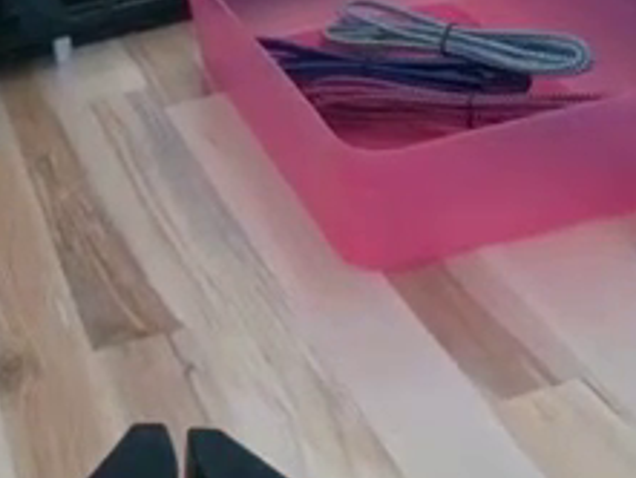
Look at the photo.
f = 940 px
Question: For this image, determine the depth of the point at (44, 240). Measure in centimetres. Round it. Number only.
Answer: 44

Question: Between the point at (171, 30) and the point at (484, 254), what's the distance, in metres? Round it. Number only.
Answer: 0.29

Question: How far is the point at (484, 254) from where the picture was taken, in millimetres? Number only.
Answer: 436

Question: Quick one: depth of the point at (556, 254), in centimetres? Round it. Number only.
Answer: 44

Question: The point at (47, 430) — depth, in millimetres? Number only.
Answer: 347

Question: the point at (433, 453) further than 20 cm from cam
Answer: Yes

